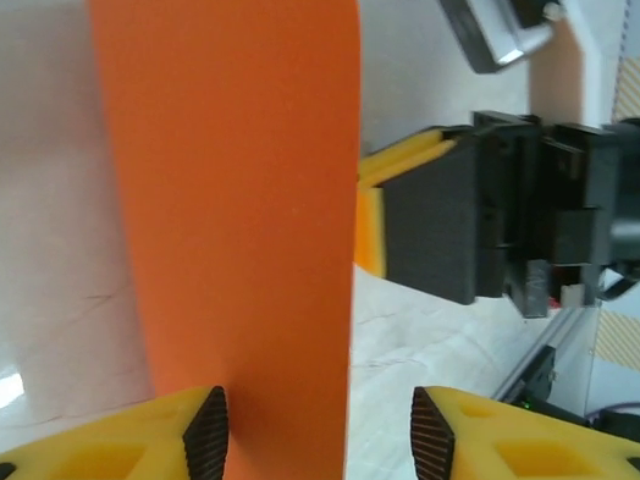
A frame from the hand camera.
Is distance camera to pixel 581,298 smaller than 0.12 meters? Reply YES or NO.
NO
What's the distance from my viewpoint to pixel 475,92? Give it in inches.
11.8 inches
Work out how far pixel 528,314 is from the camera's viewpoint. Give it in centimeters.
18.0 centimeters
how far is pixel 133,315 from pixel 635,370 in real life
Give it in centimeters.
76.9 centimeters
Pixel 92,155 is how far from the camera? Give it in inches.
5.5 inches
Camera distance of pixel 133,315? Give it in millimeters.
160 millimeters
